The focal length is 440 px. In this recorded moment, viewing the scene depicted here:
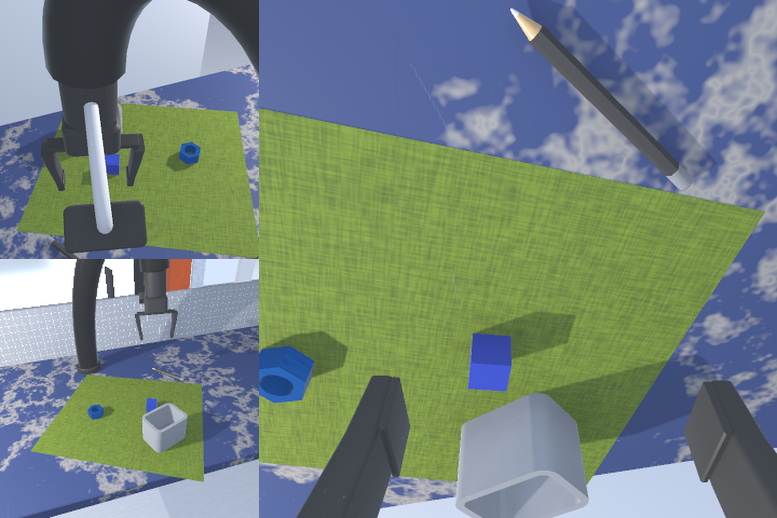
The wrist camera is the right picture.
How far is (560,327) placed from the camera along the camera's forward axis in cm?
32.4

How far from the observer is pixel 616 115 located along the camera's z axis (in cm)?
22.4

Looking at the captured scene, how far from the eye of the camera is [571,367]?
35.1 centimetres

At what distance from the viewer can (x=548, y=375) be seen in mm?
357

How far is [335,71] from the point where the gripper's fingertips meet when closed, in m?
0.188

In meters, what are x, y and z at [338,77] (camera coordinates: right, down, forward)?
(-0.089, -0.089, 0.217)

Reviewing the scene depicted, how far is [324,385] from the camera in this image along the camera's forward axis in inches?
13.99

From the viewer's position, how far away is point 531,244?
0.280 metres

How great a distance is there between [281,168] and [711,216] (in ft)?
0.823

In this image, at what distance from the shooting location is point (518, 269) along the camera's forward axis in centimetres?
29.1

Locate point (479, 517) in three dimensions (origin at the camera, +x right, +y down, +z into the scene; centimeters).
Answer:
(-3.1, 20.8, 35.7)

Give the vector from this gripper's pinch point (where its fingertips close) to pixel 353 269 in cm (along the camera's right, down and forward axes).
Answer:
(-11.6, -3.4, 16.2)

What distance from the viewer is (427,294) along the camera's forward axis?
0.990 feet

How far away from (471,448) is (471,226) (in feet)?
0.660

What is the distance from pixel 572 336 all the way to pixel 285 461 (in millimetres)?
310

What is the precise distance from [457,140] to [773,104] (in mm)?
165

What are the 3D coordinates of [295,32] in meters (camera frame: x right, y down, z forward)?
(-0.104, -0.106, 0.205)

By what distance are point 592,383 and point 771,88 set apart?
0.792 feet

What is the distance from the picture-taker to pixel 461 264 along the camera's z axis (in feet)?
0.944

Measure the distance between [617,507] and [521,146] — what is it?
664mm

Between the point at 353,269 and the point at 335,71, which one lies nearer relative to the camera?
the point at 335,71
